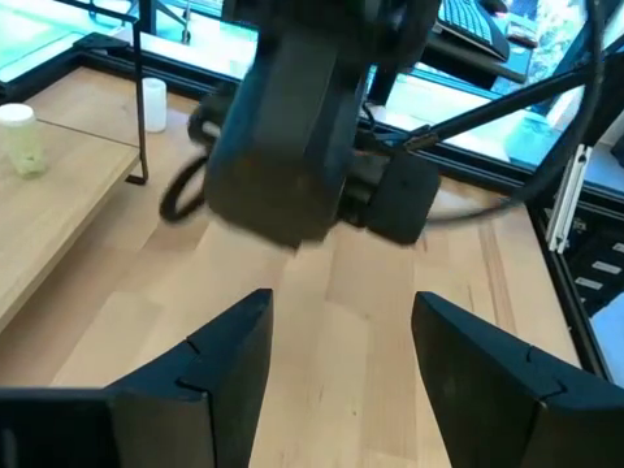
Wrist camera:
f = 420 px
Now determine: the point at (580, 180) or the point at (230, 355), which is farther from the camera? Answer in a sentence.
Answer: The point at (580, 180) is further away.
Now determine: the point at (468, 386) or the point at (271, 234), which is farther from the camera? Answer in a sentence.
Answer: The point at (271, 234) is further away.
Now determine: the point at (446, 376) or the point at (415, 412), which is farther from the camera? Answer in a sentence.
Answer: The point at (415, 412) is further away.
